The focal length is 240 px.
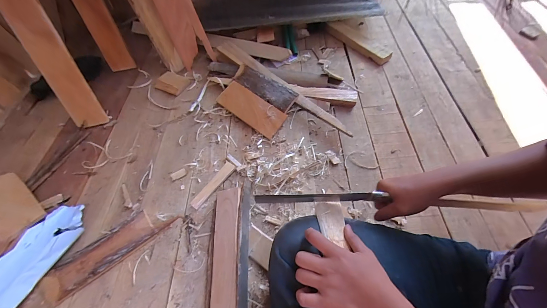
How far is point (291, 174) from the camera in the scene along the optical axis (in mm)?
640

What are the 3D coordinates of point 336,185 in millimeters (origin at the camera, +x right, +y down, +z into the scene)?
(167, 83, 633)

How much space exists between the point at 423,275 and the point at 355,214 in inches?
8.92

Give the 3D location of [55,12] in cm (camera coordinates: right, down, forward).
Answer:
(-96.8, -62.7, 105.8)

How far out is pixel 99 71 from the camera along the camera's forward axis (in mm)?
971

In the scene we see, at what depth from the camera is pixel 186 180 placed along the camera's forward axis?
0.666m

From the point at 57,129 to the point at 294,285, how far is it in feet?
3.055

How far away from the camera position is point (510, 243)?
1.746 ft

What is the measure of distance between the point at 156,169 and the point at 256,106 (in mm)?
354

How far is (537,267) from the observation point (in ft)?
0.761

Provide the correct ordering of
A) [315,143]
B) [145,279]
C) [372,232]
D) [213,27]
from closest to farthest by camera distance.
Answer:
[372,232] < [145,279] < [315,143] < [213,27]

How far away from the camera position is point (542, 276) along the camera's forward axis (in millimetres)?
225

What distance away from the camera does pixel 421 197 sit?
14.67 inches

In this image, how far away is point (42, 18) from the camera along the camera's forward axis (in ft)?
2.140

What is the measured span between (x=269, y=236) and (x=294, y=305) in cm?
23.4

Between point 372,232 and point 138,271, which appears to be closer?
point 372,232

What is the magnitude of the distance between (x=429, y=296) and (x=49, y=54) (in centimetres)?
104.2

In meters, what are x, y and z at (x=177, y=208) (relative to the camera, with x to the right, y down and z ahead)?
(-0.251, 0.142, 0.622)

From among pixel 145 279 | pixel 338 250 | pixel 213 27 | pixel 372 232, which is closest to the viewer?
pixel 338 250

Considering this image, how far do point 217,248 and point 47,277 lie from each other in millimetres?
399

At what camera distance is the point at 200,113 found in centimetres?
79.5

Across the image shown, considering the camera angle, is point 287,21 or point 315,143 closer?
point 315,143
